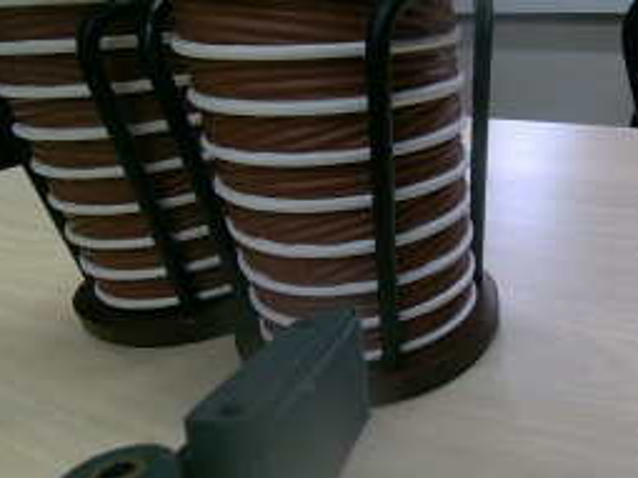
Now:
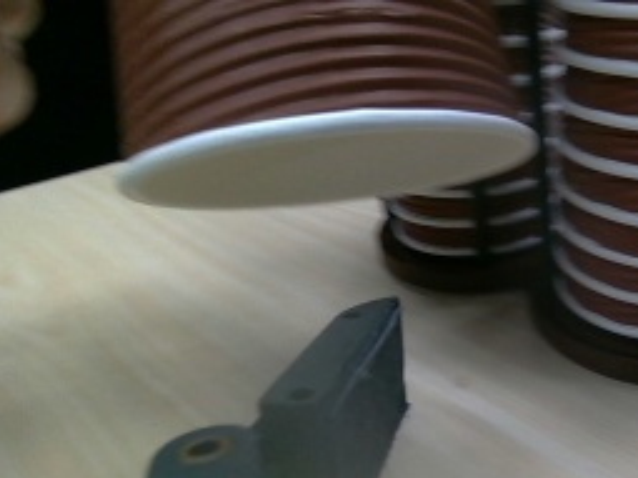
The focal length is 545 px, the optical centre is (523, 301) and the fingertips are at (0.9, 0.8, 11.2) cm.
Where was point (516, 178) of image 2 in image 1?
[199, 223]
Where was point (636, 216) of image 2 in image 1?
[292, 247]
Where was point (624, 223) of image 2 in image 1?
[283, 255]
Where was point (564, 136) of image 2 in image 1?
[218, 177]
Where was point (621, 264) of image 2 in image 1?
[294, 294]
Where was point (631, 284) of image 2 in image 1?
[310, 312]
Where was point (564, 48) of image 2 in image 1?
[191, 91]
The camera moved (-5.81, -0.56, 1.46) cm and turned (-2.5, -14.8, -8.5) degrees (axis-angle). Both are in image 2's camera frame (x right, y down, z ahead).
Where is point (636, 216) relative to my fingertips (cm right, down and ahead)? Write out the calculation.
In image 1: (292, 247)
Lens distortion: small
Without the rotation = (292, 247) rotated by (2.5, 14.8, 8.5) degrees = (455, 206)
Disparity in x = 455 - 636 = -181 px
Pixels from centre = 455 - 523 = -68 px
Depth = (focal length * move right - pixels from centre * move ahead) / disparity = (545 * (-5.81) - (-68) * 1.46) / (-181) = (-3166.45 - (-99.28)) / (-181) = -3067.17 / (-181) = 16.9 cm
Right of the camera = (x - centre x) * depth / focal length = (636 - 523) * 16.9 / 545 = 3.5 cm
Down from the camera = (y - centre y) * depth / focal length = (216 - 301) * 16.9 / 545 = -2.6 cm
Offset = (right, down, depth) - fingertips = (3.5, -2.6, 16.9) - (0.9, 0.8, 11.2) = (2.6, -3.4, 5.7) cm
Between the fingers? no
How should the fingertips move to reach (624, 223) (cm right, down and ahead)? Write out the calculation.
In image 1: (283, 255)
Lens distortion: small
Without the rotation = (283, 255) rotated by (2.5, 14.8, 8.5) degrees = (446, 212)
Disparity in x = 446 - 624 = -178 px
Pixels from centre = 446 - 523 = -77 px
Depth = (focal length * move right - pixels from centre * move ahead) / disparity = (545 * (-5.81) - (-77) * 1.46) / (-178) = (-3166.45 - (-112.42)) / (-178) = -3054.03 / (-178) = 17.2 cm
Right of the camera = (x - centre x) * depth / focal length = (624 - 523) * 17.2 / 545 = 3.2 cm
Down from the camera = (y - centre y) * depth / focal length = (223 - 301) * 17.2 / 545 = -2.5 cm
Offset = (right, down, depth) - fingertips = (3.2, -2.5, 17.2) - (0.9, 0.8, 11.2) = (2.3, -3.3, 6.0) cm
Between the fingers? no
